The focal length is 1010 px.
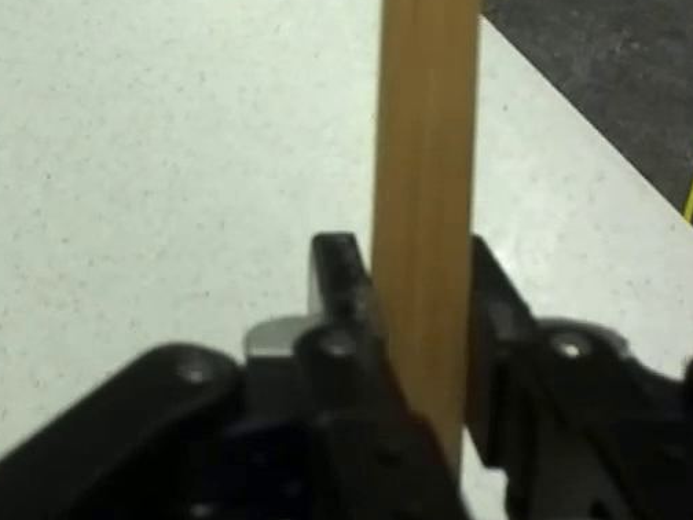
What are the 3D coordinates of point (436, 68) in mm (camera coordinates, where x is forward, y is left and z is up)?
(142, -12, 27)

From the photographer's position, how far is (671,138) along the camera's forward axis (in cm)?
142.5

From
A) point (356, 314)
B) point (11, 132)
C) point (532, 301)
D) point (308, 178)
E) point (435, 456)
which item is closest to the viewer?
point (435, 456)

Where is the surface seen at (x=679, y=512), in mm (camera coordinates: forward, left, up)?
(97, -29, -22)

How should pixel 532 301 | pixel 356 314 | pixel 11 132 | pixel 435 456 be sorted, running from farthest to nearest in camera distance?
pixel 11 132 > pixel 532 301 > pixel 356 314 > pixel 435 456

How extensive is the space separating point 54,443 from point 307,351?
0.117 feet

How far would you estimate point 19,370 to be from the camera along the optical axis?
367 mm

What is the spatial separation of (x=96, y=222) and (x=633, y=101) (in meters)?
1.19

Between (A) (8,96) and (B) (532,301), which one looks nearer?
(B) (532,301)

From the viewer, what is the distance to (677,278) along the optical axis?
34.9 centimetres

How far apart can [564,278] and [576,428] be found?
25.0 cm

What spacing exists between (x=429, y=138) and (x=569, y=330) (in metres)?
0.03

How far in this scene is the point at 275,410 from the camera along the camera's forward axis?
0.12m

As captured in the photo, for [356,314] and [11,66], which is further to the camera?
[11,66]

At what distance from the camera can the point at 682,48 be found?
1488 mm

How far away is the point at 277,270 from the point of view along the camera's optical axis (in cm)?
37.3

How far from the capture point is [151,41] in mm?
438

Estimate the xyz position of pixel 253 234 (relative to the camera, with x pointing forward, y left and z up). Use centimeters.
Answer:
(38.1, 3.6, 1.0)

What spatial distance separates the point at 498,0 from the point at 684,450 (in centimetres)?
154.1

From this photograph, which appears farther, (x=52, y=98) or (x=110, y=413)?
(x=52, y=98)

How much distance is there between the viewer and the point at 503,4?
5.151ft

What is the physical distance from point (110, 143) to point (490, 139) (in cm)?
15.5

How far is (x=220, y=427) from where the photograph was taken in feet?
0.38
